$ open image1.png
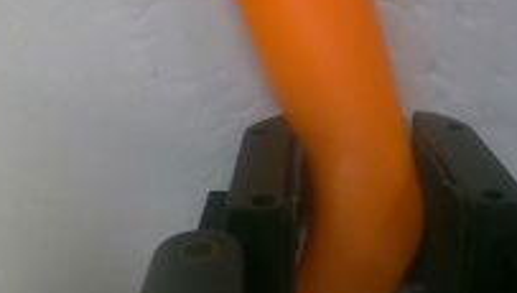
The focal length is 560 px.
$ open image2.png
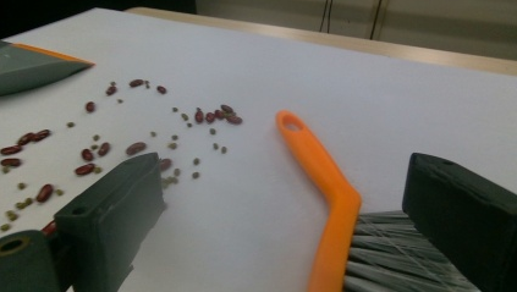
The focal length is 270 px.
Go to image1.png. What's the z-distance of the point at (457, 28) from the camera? Around 0.107 m.
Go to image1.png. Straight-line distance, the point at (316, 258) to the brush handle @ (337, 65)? Around 0.030 m.
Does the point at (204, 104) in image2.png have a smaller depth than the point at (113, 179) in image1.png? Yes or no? No.
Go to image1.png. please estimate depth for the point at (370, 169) Around 0.083 m.
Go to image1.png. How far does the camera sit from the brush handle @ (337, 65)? Around 0.082 m.
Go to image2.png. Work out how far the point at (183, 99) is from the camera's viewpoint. Around 0.287 m.
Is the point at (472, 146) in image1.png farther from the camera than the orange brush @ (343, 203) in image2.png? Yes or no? No.
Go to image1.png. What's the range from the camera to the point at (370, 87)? Around 0.083 m.
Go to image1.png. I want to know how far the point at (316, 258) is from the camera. Around 0.085 m.
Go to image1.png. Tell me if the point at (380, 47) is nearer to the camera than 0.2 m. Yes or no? Yes.
